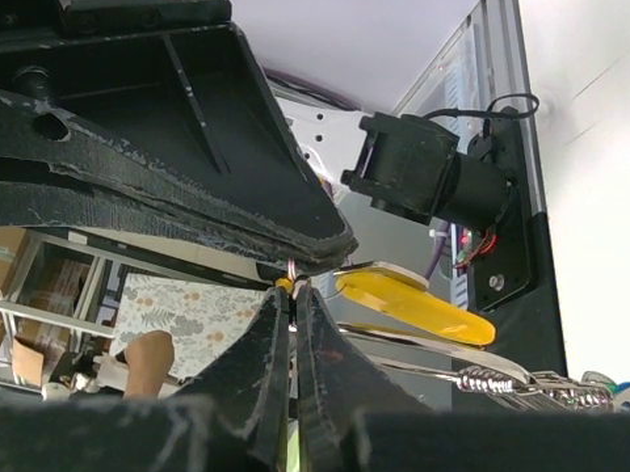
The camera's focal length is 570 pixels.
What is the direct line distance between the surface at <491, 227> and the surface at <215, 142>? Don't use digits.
forty centimetres

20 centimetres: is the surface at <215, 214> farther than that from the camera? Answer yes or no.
no

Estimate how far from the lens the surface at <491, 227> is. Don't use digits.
fifty-one centimetres

